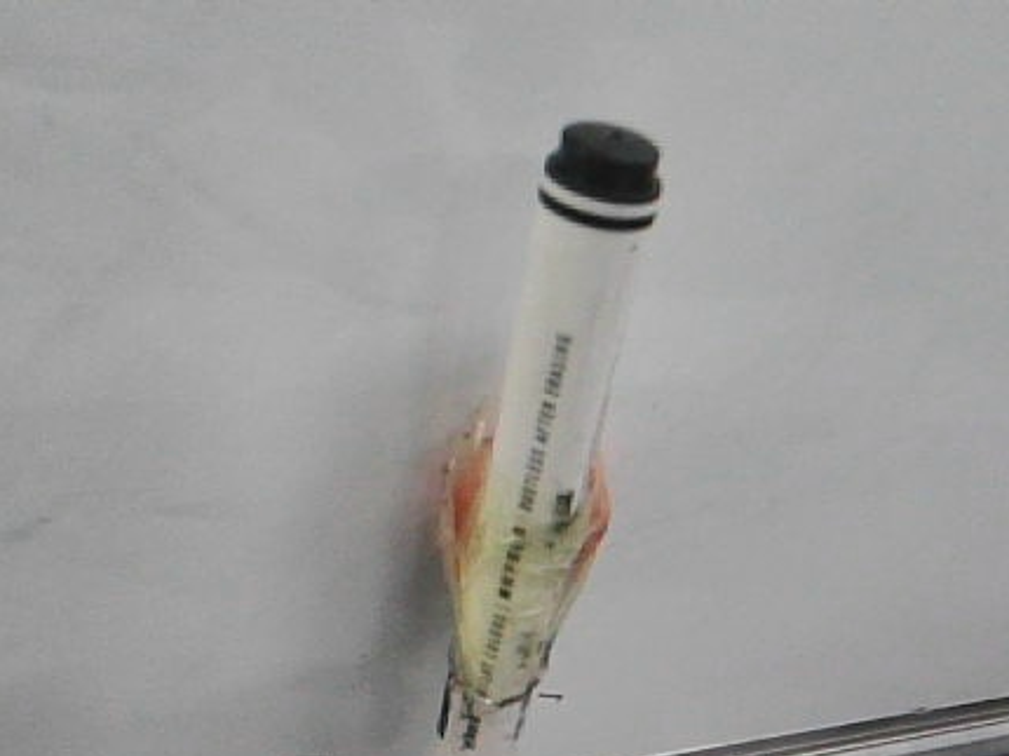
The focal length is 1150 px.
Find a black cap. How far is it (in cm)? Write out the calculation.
Position in the image: (604, 163)
Endpoints: (555, 152), (656, 172)
Apparent size = sqrt((656 - 555)**2 + (172 - 152)**2) = 103 px
Physical size ~ 1.2 cm
Distance from the camera = focal length * physical size / apparent size = 1150 * 1.2 / 103 = 13.4 cm
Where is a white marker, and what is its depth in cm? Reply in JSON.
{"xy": [536, 529], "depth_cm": 17.2}
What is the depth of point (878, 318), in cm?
20.5
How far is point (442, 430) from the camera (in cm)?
18.8
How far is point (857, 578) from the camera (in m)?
0.246
